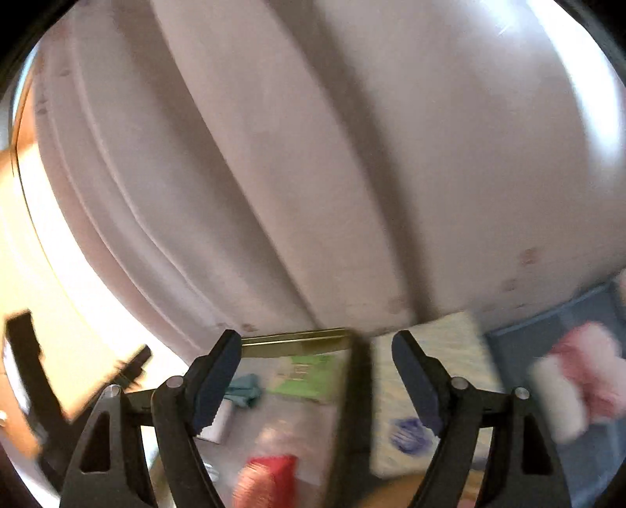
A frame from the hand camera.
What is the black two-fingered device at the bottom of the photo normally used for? It is normally used for grasping and holding objects.
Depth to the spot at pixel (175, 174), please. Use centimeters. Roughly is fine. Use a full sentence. The distance between the lens and the spot at pixel (175, 174) is 15 cm.
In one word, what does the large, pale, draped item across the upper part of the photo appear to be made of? Fabric
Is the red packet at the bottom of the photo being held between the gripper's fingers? No, it is not being held.
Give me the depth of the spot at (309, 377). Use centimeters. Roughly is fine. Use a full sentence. Measured from the camera, the spot at (309, 377) is 21 cm away.
